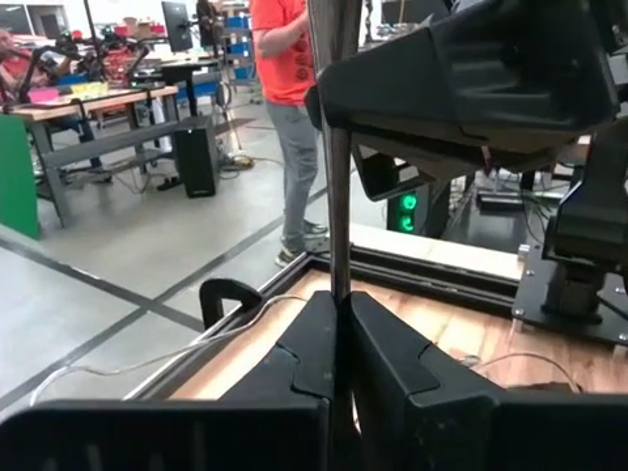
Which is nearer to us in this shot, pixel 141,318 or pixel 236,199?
pixel 141,318

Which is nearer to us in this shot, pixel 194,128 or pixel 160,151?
pixel 194,128

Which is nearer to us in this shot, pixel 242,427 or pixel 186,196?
pixel 242,427

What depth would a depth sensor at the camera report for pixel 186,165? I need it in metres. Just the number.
3.56

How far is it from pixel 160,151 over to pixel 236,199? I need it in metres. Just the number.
1.08

